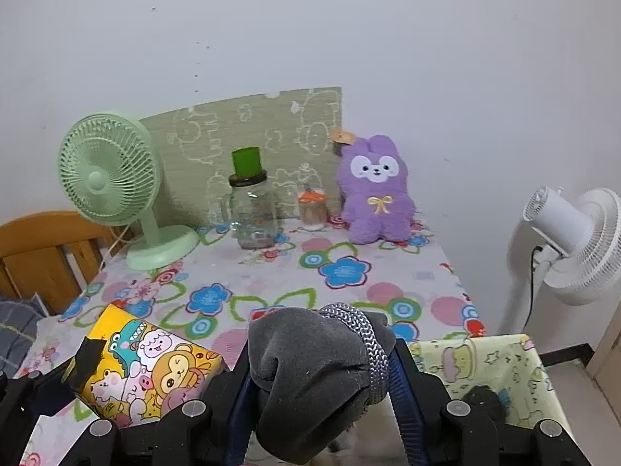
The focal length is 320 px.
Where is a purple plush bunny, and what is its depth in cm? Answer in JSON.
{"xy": [372, 171], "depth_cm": 57.5}
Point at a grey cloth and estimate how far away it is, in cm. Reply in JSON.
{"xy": [308, 364], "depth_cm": 8.7}
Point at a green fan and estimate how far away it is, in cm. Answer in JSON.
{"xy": [109, 164], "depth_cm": 42.1}
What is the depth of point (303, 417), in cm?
8.7
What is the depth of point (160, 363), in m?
0.113
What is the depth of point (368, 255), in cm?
55.4
